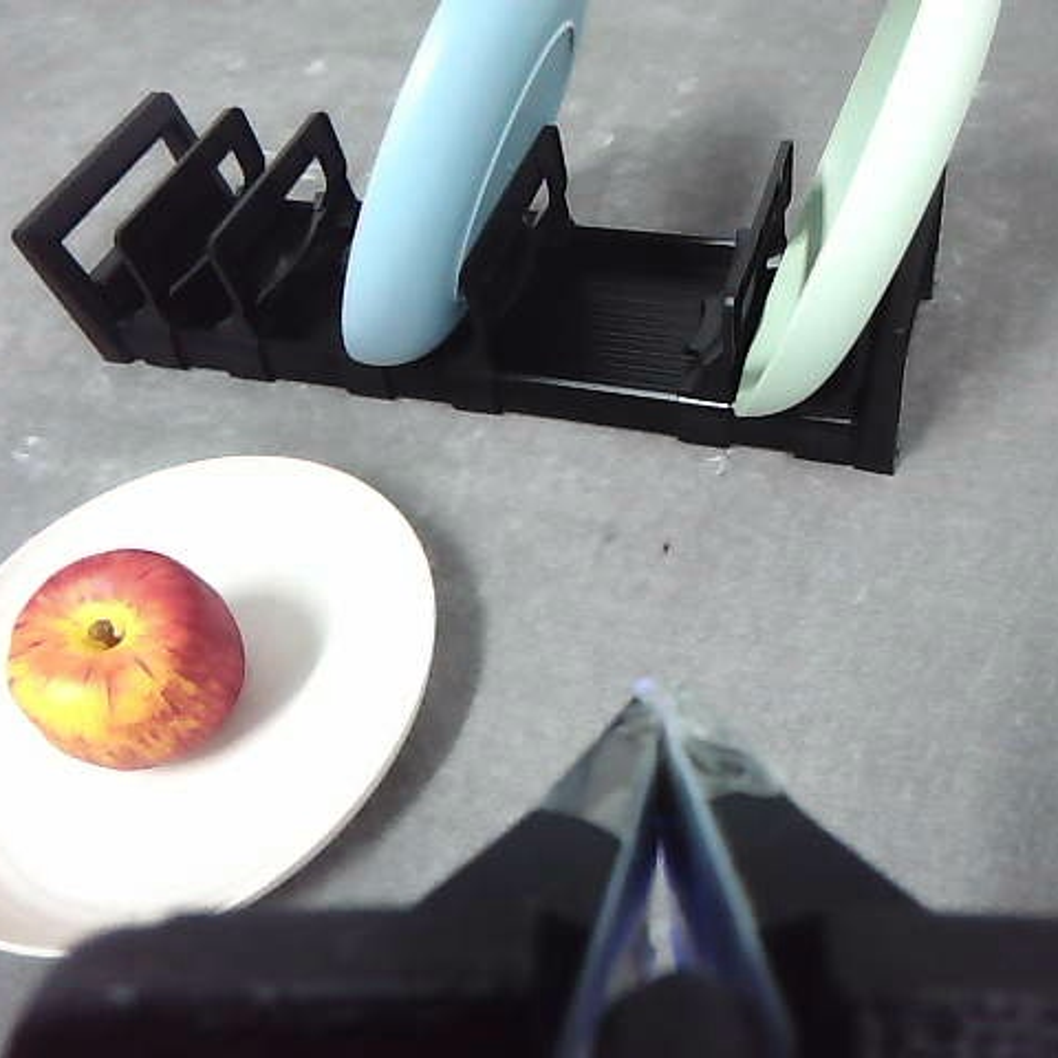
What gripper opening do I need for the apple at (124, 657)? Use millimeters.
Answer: About 75 millimeters, judging by the image.
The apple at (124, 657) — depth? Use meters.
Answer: Approximately 0.321 meters.
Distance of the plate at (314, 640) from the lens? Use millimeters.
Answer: It's 392 millimeters away.
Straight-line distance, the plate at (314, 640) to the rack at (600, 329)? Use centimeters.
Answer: Roughly 19.5 centimeters in a straight line.
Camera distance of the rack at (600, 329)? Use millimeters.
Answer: 476 millimeters, roughly.
